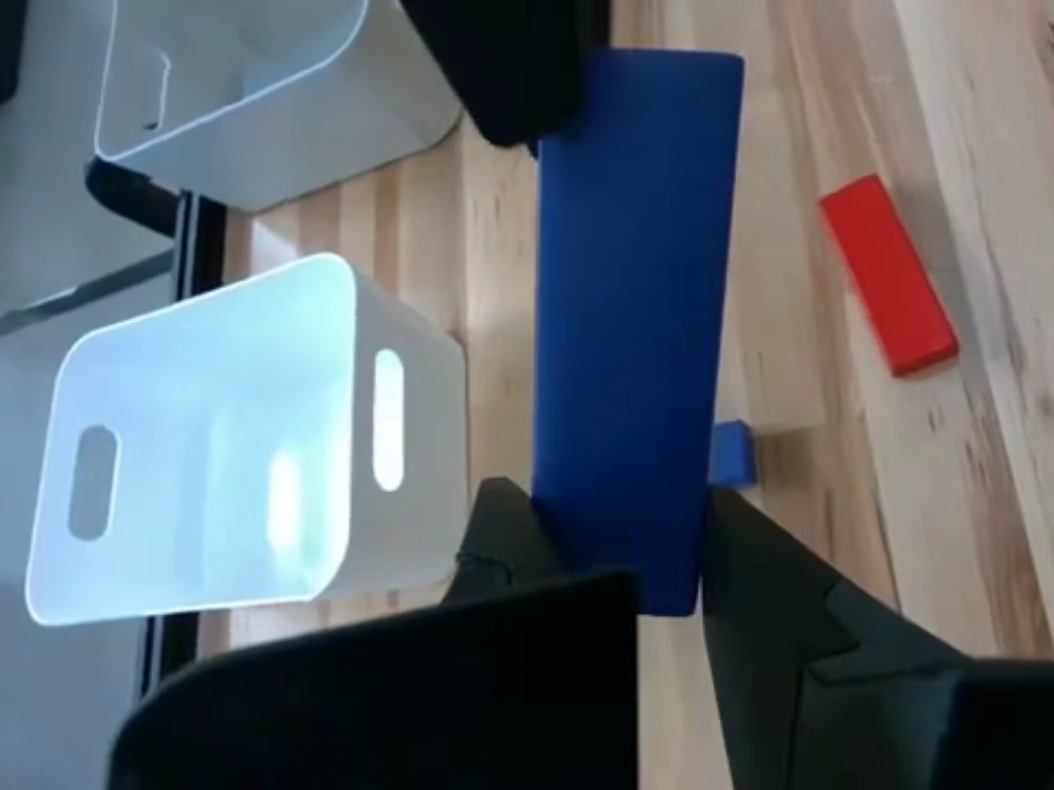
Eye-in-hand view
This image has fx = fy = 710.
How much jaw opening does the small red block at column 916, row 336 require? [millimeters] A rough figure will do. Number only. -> 22
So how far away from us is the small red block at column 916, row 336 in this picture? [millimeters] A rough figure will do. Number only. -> 252
